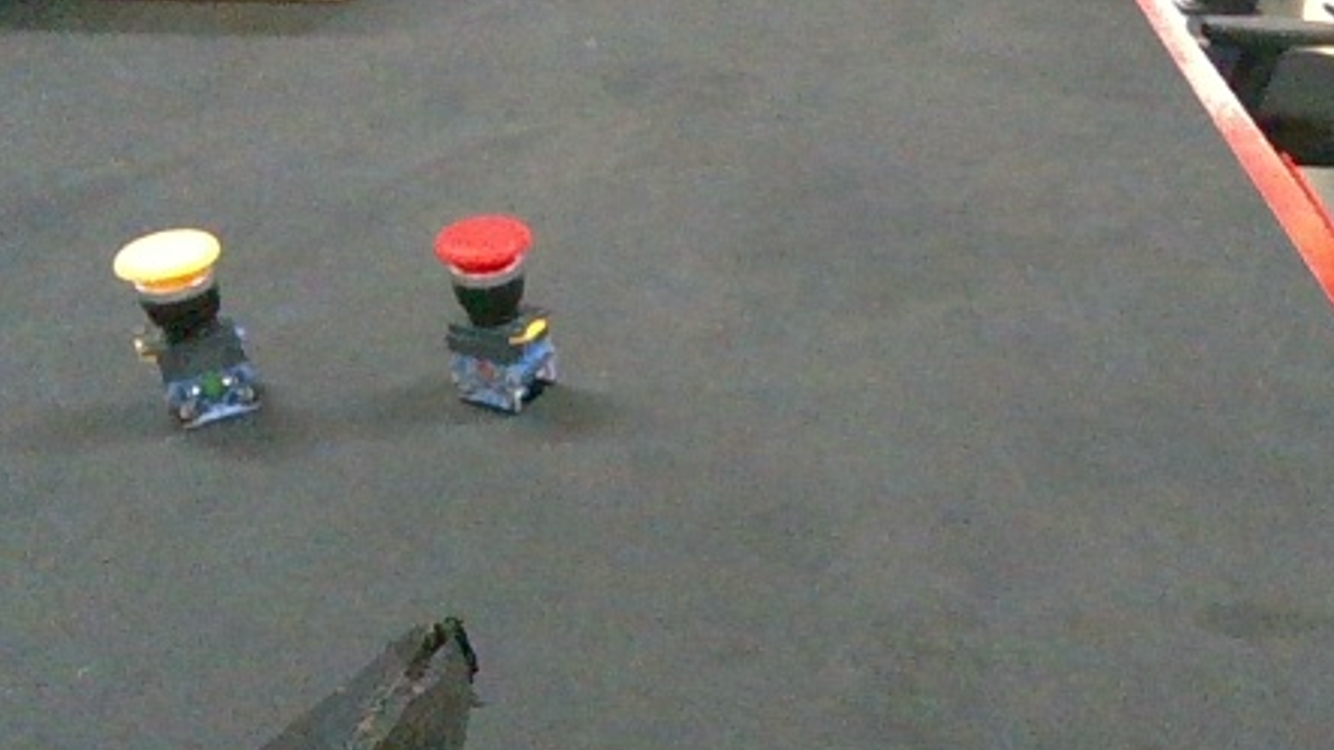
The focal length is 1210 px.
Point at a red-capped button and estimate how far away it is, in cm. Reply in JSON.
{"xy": [480, 245], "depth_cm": 49.8}
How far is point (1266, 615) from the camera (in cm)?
42.4
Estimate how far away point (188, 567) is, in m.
0.441
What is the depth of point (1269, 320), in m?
0.621
